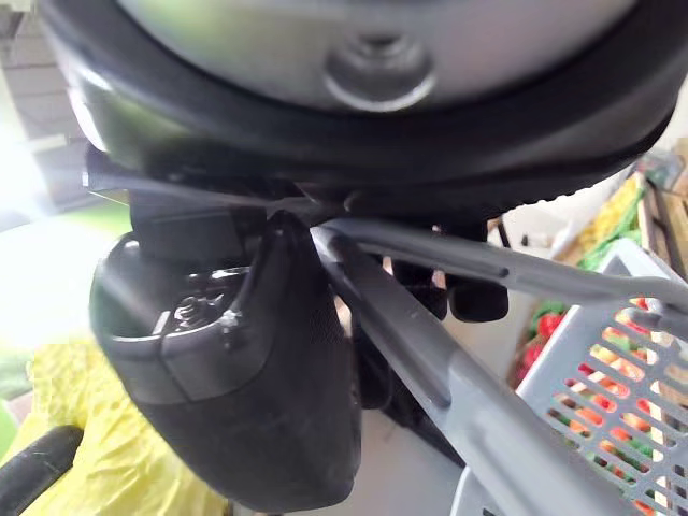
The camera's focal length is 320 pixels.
Can you estimate how far the spot at pixel x=327, y=400 is from the spot at pixel x=374, y=239 in m? Return JSON. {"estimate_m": 0.043}
How far apart, point to point, are the spot at pixel x=601, y=134 and the spot at pixel x=214, y=420 in m? Return JSON. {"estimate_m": 0.087}
Range to the spot at pixel x=214, y=420 in m? Return JSON. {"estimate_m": 0.060}
The spot at pixel x=327, y=400 — depth in m? Return JSON. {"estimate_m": 0.077}
depth from camera for the spot at pixel x=173, y=81
[m] Return JSON. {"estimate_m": 0.046}
Depth-wise, which is further back, the spot at pixel x=374, y=239 or the spot at pixel x=601, y=134? Return JSON. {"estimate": "spot at pixel x=374, y=239"}
Estimate the camera's range to the spot at pixel x=298, y=412. [m] Return JSON. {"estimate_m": 0.068}
